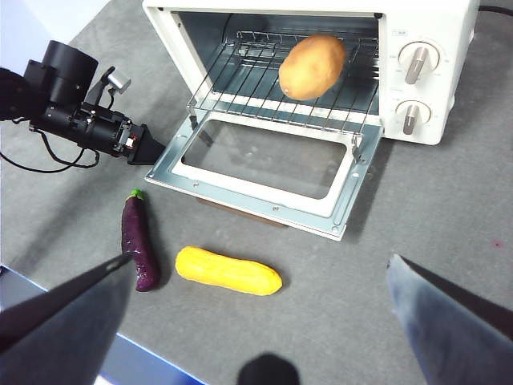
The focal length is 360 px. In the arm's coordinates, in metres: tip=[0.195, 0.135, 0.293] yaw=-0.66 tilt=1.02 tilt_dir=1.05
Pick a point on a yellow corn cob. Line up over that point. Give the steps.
Yellow corn cob: at (228, 272)
Where the gripper would land: below the picture
Gap right in the picture ~ -0.091 m
Gap up in the picture ~ 0.111 m
Picture right, in the arm's axes = (cos(yaw), sin(yaw)) = (cos(-0.66), sin(-0.66)) = (0.790, -0.613)
Picture up, in the arm's axes = (-sin(yaw), cos(yaw)) = (0.613, 0.790)
Move = gap right * picture right + gap up * picture up = -0.091 * (0.790, -0.613) + 0.111 * (0.613, 0.790) = (-0.004, 0.143) m
New position = tip + move = (0.195, 0.135) + (-0.004, 0.143) = (0.191, 0.278) m
Distance to move = sqrt((-0.004)**2 + 0.143**2) = 0.143 m
Lined up before moving (within 0.02 m)? 0.143 >= 0.02, so no
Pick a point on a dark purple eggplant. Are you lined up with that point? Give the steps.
Dark purple eggplant: at (138, 239)
Where the gripper would land: below the picture
Gap right in the picture ~ -0.217 m
Gap up in the picture ~ 0.168 m
Picture right, in the arm's axes = (cos(yaw), sin(yaw)) = (cos(-0.66), sin(-0.66)) = (0.790, -0.613)
Picture up, in the arm's axes = (-sin(yaw), cos(yaw)) = (0.613, 0.790)
Move = gap right * picture right + gap up * picture up = -0.217 * (0.790, -0.613) + 0.168 * (0.613, 0.790) = (-0.068, 0.266) m
New position = tip + move = (0.195, 0.135) + (-0.068, 0.266) = (0.127, 0.401) m
Distance to move = sqrt((-0.068)**2 + 0.266**2) = 0.275 m
Lined up (within 0.02 m)? 0.275 >= 0.02, so no
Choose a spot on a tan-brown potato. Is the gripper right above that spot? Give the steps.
Tan-brown potato: at (313, 66)
Where the gripper would land: below the picture
Gap right in the picture ~ 0.030 m
Gap up in the picture ~ 0.298 m
Picture right, in the arm's axes = (cos(yaw), sin(yaw)) = (cos(-0.66), sin(-0.66)) = (0.790, -0.613)
Picture up, in the arm's axes = (-sin(yaw), cos(yaw)) = (0.613, 0.790)
Move = gap right * picture right + gap up * picture up = 0.030 * (0.790, -0.613) + 0.298 * (0.613, 0.790) = (0.206, 0.217) m
New position = tip + move = (0.195, 0.135) + (0.206, 0.217) = (0.401, 0.352) m
Distance to move = sqrt(0.206**2 + 0.217**2) = 0.299 m
Lined up (within 0.02 m)? 0.299 >= 0.02, so no
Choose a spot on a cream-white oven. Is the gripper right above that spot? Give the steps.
Cream-white oven: at (437, 96)
Where the gripper would land: below the picture
Gap right in the picture ~ 0.151 m
Gap up in the picture ~ 0.245 m
Picture right, in the arm's axes = (cos(yaw), sin(yaw)) = (cos(-0.66), sin(-0.66)) = (0.790, -0.613)
Picture up, in the arm's axes = (-sin(yaw), cos(yaw)) = (0.613, 0.790)
Move = gap right * picture right + gap up * picture up = 0.151 * (0.790, -0.613) + 0.245 * (0.613, 0.790) = (0.269, 0.101) m
New position = tip + move = (0.195, 0.135) + (0.269, 0.101) = (0.464, 0.236) m
Distance to move = sqrt(0.269**2 + 0.101**2) = 0.287 m
Lined up (within 0.02 m)? 0.287 >= 0.02, so no
